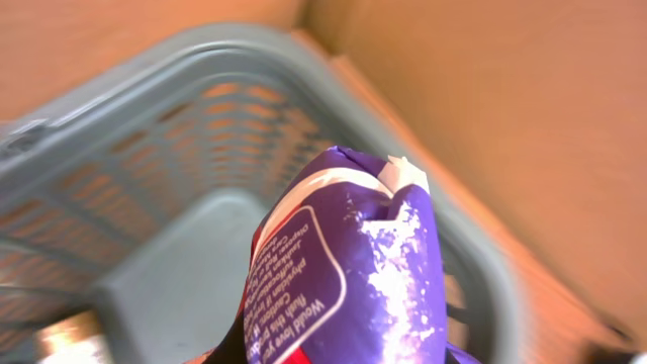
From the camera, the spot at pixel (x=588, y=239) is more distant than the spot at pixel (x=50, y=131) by 329 millimetres.
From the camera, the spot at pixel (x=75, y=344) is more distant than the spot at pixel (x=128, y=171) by 58 millimetres.
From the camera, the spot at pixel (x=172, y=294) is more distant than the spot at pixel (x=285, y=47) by 155 millimetres.
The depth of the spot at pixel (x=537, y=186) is 510 millimetres.
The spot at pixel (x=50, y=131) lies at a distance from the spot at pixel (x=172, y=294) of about 258 millimetres.
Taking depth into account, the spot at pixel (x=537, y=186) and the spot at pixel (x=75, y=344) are 618 millimetres apart.
